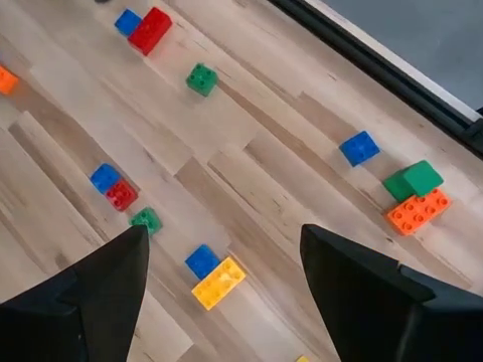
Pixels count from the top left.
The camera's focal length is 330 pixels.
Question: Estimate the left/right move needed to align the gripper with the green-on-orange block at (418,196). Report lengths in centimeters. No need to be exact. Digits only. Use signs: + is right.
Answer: 24

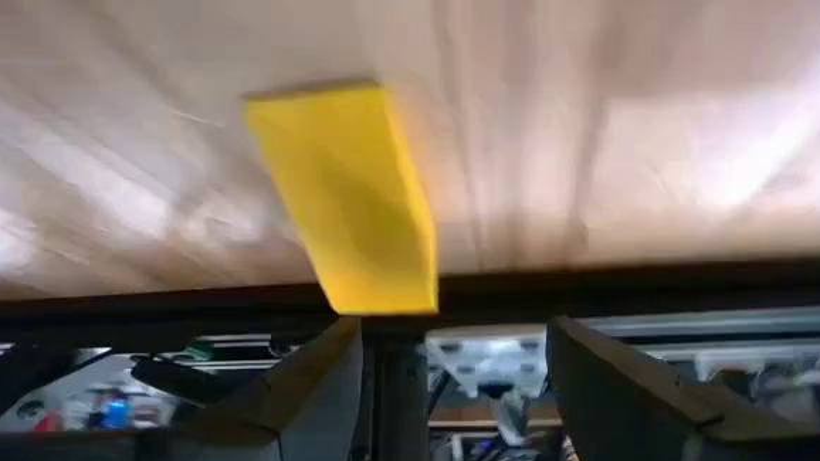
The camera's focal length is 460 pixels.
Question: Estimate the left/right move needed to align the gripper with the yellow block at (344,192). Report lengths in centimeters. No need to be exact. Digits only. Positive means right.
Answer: -3

